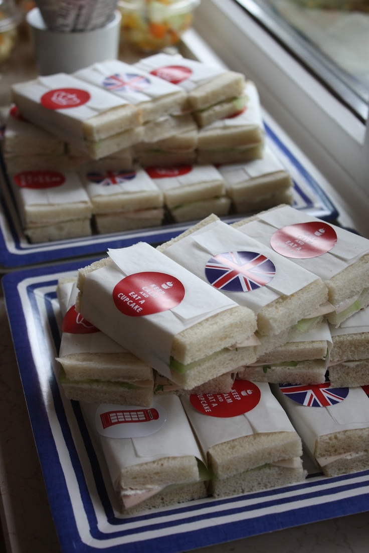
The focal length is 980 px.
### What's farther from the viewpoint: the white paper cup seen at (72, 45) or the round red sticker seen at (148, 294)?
the white paper cup

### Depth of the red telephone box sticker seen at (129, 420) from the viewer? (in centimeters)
53 cm

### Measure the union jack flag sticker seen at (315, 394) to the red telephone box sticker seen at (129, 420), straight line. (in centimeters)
11 cm

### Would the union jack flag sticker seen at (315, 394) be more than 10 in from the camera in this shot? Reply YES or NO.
YES

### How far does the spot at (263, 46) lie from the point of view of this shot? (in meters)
0.93 m

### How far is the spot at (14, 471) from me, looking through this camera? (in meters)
0.56 m

